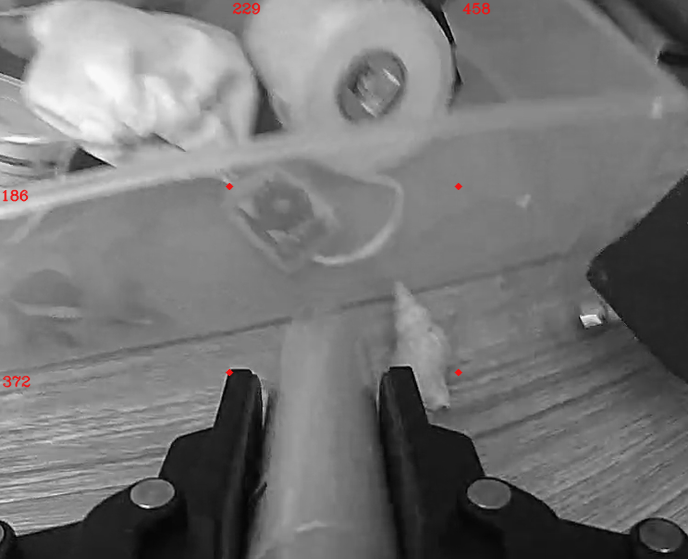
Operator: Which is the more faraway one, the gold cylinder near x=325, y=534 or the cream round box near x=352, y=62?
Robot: the cream round box
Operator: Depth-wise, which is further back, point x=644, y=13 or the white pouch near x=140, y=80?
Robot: point x=644, y=13
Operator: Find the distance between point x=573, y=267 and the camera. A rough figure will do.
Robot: 20 centimetres
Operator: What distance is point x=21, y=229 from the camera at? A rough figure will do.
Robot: 11 centimetres
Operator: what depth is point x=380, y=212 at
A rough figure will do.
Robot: 15 centimetres
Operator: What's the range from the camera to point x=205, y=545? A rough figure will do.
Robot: 7 centimetres
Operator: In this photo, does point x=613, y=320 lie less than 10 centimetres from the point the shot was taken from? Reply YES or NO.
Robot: NO
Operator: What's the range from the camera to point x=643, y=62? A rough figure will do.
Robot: 15 centimetres
